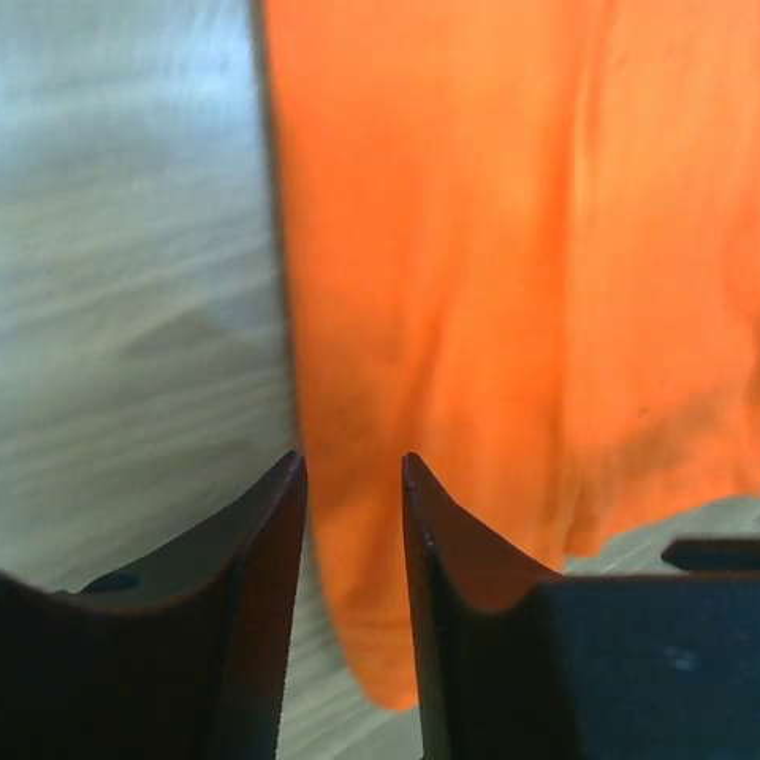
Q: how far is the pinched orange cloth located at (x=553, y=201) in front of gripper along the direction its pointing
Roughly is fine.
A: 8 centimetres
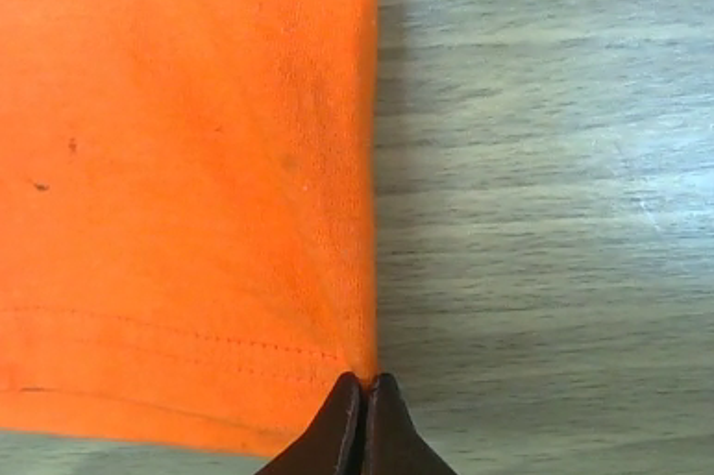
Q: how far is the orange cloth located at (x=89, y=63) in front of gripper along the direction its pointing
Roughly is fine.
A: 6 centimetres
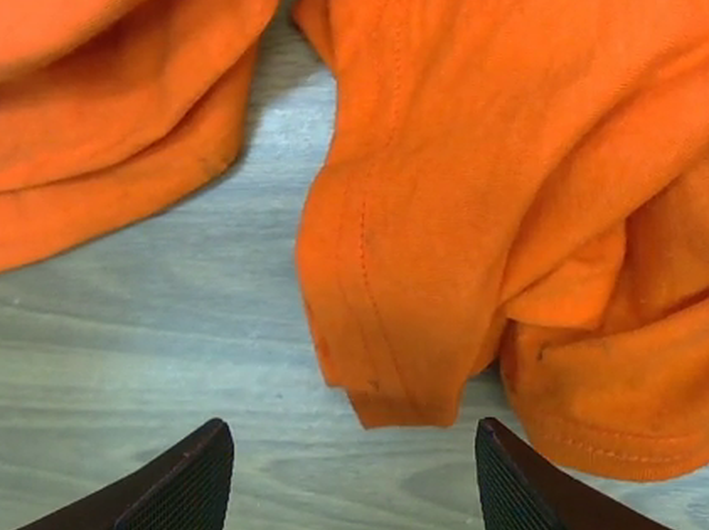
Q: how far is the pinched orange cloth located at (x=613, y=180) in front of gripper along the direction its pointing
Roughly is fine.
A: 3 centimetres
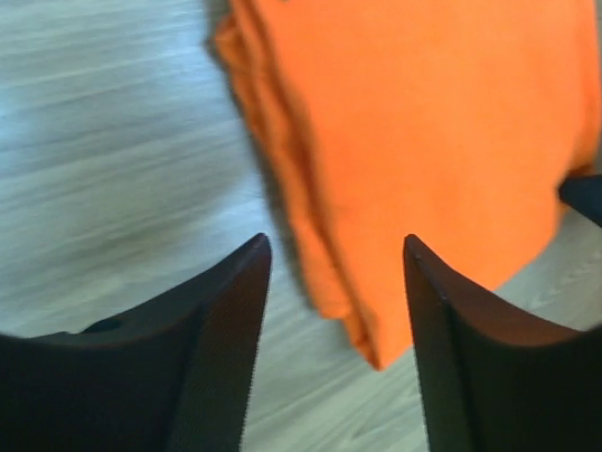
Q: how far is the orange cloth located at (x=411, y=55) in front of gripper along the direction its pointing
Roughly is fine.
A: 9 centimetres
